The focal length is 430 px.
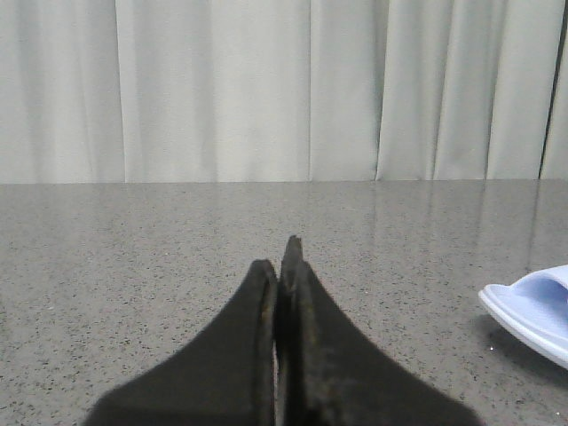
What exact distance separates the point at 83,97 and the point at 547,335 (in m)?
0.69

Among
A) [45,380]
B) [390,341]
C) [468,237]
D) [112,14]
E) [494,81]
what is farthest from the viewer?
[494,81]

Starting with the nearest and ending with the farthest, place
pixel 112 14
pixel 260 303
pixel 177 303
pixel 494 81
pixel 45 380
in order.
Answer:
pixel 260 303 < pixel 45 380 < pixel 177 303 < pixel 112 14 < pixel 494 81

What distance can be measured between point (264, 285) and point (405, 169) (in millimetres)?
695

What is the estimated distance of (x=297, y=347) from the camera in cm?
8.4

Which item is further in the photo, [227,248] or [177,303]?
[227,248]

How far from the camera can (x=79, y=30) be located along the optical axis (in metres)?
0.67

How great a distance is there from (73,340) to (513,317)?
0.957ft

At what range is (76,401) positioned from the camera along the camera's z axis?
0.25m

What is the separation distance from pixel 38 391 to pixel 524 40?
789mm

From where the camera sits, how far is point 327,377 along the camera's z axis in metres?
0.07

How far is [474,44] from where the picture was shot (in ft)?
2.35

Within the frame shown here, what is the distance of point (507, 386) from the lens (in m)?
0.26

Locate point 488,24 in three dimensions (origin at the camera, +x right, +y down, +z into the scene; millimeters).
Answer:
(329, -273, 710)

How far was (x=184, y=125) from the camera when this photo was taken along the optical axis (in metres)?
0.72

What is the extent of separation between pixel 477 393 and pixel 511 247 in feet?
0.85

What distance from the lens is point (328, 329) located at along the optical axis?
82 millimetres

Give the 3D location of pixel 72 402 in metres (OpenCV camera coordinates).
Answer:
(-0.119, 0.117, 0.245)

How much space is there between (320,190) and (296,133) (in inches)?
4.29

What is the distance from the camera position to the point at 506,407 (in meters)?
0.24

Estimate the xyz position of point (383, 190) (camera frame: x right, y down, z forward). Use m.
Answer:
(0.159, -0.005, 0.700)

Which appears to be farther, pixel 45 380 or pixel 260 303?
pixel 45 380

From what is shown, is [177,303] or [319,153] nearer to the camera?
[177,303]
